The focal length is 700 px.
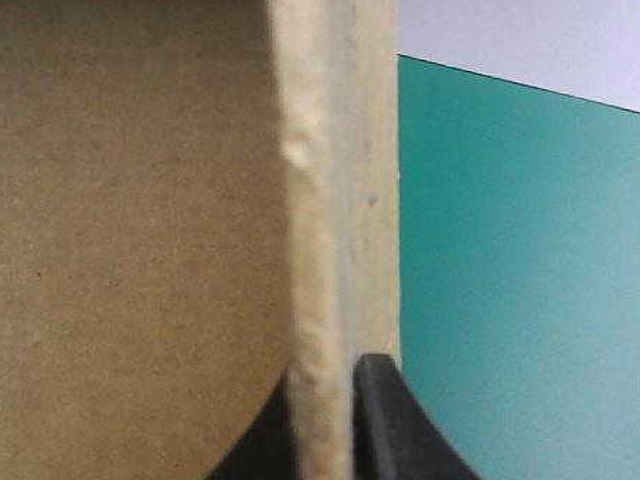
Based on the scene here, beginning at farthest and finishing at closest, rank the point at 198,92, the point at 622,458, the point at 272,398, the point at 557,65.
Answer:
the point at 557,65, the point at 622,458, the point at 198,92, the point at 272,398

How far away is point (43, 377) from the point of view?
0.701 ft

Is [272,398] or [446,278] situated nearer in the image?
[272,398]

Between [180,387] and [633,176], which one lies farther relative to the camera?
[633,176]

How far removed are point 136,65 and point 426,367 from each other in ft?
1.19

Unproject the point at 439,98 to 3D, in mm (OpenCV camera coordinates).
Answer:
(109, -129, 630)

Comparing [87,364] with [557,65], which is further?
[557,65]

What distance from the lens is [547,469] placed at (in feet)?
1.47

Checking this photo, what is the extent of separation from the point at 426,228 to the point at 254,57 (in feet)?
1.30

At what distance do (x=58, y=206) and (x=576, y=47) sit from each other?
536mm

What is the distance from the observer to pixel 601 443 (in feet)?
1.46

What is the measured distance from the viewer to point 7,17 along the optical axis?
0.20 metres

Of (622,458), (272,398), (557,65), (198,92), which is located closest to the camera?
(272,398)

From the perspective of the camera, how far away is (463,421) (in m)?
0.48

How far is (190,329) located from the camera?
0.647 feet

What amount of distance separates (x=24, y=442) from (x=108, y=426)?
30mm

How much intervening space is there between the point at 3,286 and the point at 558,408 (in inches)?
14.45

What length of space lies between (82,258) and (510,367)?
35.4 cm

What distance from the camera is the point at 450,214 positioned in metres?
0.56

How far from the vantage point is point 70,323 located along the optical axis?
210mm

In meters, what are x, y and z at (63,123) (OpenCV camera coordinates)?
(-0.074, -0.033, 0.202)

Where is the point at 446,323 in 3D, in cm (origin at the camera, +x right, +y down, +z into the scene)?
(9.3, 6.1, 51.5)

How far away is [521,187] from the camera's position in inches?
21.93
